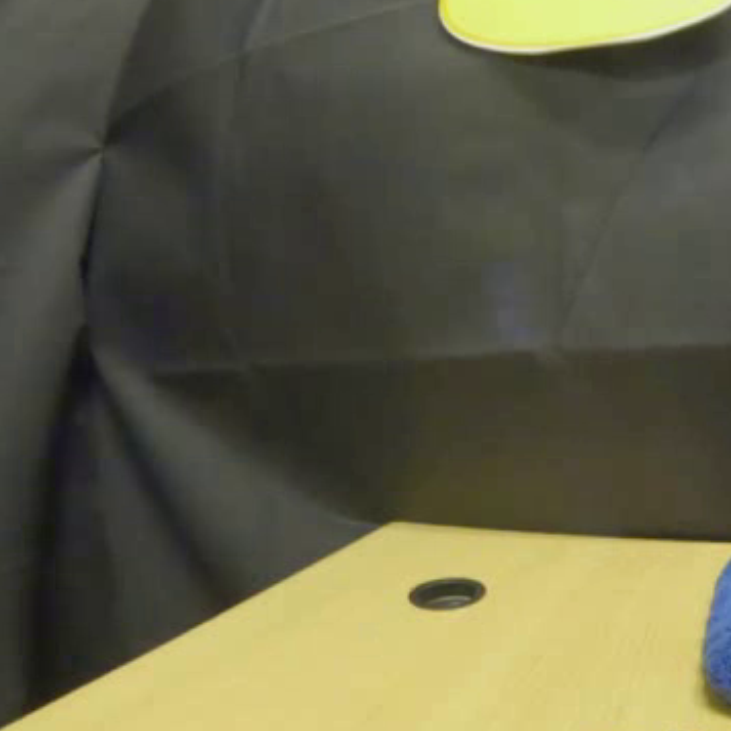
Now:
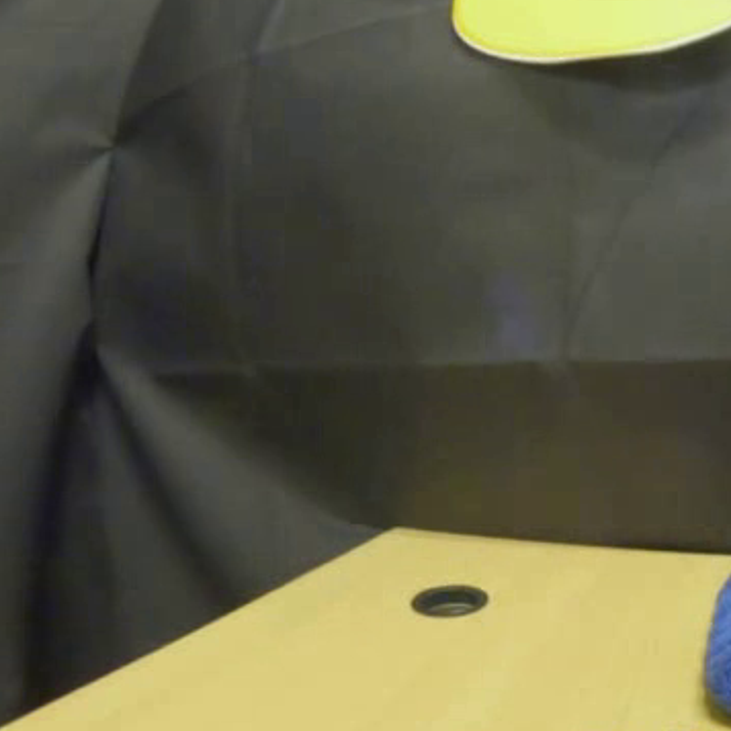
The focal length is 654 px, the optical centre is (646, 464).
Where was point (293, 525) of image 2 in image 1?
[292, 522]
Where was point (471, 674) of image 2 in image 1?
[470, 668]
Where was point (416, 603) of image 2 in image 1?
[414, 596]
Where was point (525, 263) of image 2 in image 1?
[516, 254]
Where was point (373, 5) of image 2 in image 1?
[360, 0]
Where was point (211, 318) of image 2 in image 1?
[205, 316]
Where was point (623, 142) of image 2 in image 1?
[612, 131]
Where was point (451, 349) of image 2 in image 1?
[445, 341]
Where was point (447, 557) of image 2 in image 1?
[444, 550]
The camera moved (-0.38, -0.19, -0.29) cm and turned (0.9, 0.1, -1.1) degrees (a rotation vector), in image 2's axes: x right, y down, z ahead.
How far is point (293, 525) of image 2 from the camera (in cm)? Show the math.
Match in image 1: (292, 522)
Lens distortion: too large to triangulate
Estimated depth ~ 63.9 cm
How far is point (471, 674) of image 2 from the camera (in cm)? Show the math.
Match in image 1: (470, 668)
Lens distortion: too large to triangulate
Estimated depth ~ 35.9 cm
